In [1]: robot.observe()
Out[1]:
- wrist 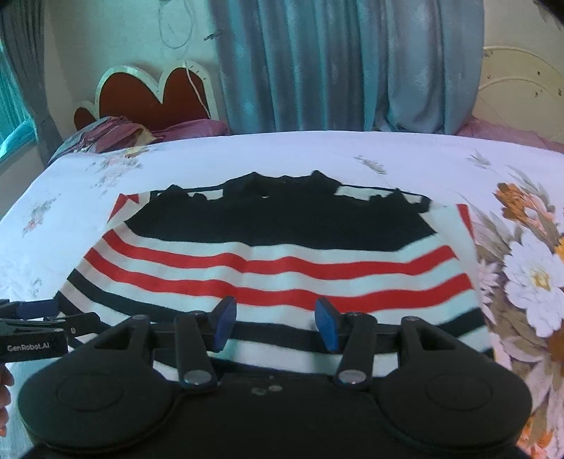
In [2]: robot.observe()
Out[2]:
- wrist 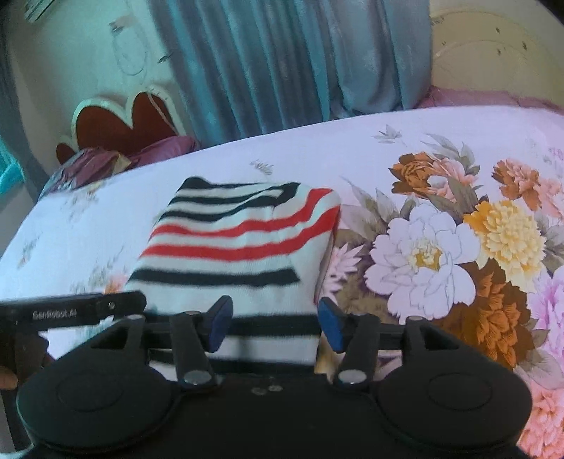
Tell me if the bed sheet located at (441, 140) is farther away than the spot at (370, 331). yep
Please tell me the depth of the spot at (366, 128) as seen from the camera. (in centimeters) The spot at (366, 128) is at a depth of 43.6cm.
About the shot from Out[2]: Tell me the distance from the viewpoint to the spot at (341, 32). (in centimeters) The estimated depth of the spot at (341, 32) from the camera is 96.6cm.
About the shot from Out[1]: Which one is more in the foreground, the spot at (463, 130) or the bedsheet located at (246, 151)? Checking the spot at (463, 130) against the bedsheet located at (246, 151), the one with less depth is the bedsheet located at (246, 151).
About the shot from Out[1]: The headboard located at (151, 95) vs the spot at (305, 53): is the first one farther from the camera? yep
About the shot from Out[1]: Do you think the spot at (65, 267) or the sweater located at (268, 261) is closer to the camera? Of the spot at (65, 267) and the sweater located at (268, 261), the lower depth value goes to the sweater located at (268, 261).
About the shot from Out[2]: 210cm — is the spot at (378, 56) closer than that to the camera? yep
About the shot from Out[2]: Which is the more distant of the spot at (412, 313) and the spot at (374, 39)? Of the spot at (412, 313) and the spot at (374, 39), the one with the larger depth is the spot at (374, 39).
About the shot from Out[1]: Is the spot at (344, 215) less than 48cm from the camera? yep
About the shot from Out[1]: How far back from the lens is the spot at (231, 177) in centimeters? The range from the camera to the spot at (231, 177) is 39.1cm.
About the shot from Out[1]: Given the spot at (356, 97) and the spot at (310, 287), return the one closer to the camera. Weighing the spot at (356, 97) against the spot at (310, 287) for camera distance, the nearer is the spot at (310, 287).
